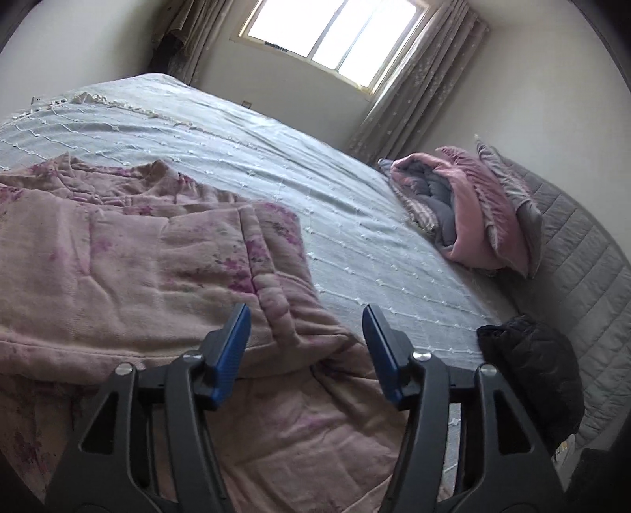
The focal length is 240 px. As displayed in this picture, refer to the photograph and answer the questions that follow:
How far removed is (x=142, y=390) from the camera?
0.188 feet

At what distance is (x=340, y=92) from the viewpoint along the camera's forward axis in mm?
1971

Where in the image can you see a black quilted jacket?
(528, 364)

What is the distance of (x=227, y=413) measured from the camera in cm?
14.1

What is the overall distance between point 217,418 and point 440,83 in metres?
2.85

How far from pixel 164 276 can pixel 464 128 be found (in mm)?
2551

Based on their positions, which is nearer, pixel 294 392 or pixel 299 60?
pixel 294 392

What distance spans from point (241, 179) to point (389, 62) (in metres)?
2.43

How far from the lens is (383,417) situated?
0.614 feet

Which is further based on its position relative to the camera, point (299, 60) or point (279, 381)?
point (299, 60)

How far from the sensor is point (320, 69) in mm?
1819

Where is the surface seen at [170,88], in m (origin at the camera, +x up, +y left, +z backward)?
(0.722, 0.612, -0.791)

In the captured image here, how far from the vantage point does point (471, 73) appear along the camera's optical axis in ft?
5.30

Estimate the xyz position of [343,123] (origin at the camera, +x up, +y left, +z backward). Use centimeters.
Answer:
(124.8, -38.0, -216.6)

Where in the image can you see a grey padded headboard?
(583, 252)

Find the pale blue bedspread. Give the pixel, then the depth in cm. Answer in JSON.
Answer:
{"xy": [354, 220], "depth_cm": 60.9}

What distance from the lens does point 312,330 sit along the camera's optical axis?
0.655 feet

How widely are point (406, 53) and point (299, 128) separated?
1409mm

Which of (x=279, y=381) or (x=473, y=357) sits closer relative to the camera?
(x=279, y=381)

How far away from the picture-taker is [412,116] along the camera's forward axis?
2.04 m
